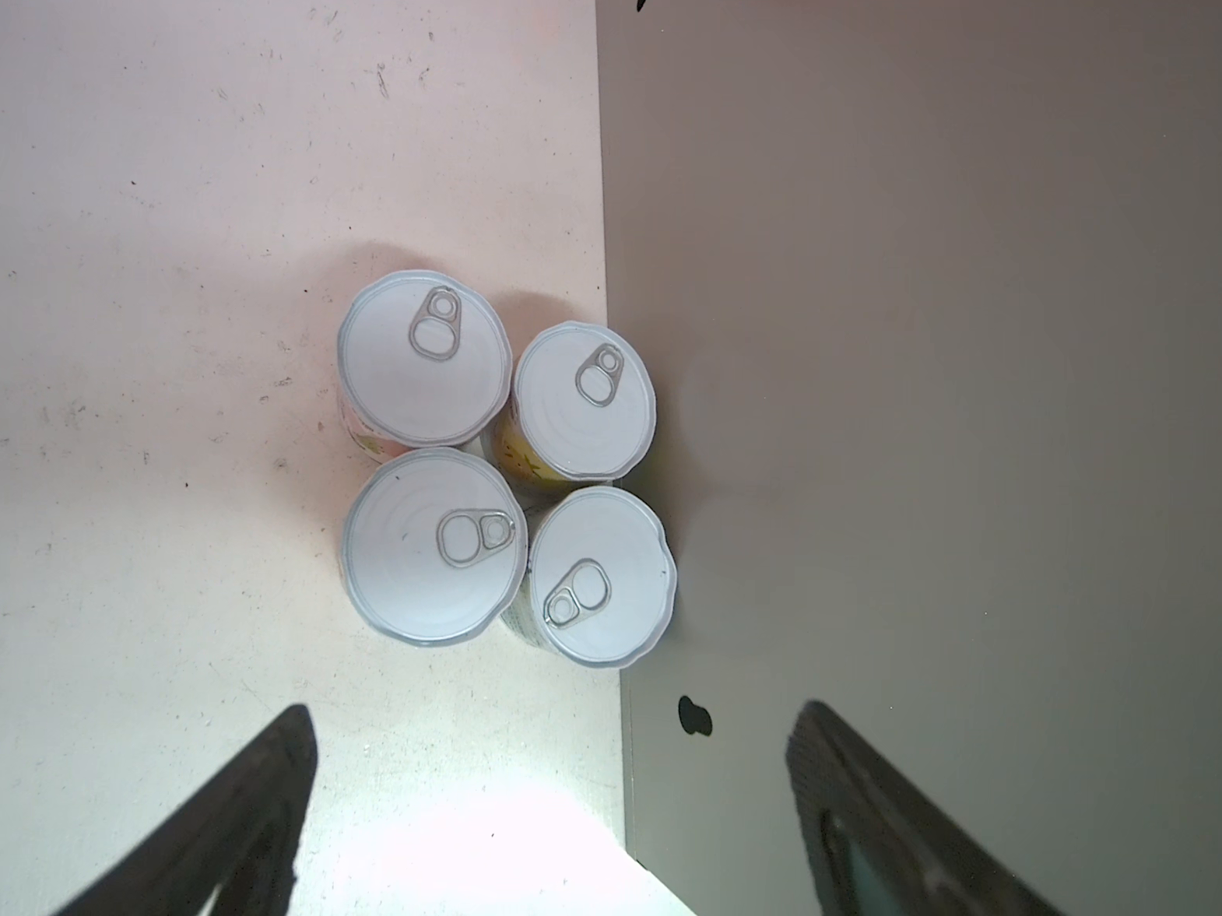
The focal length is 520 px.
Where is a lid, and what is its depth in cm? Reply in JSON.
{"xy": [433, 528], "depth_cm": 21.2}
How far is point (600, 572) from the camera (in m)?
0.234
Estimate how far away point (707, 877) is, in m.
0.217
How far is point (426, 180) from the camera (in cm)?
31.2
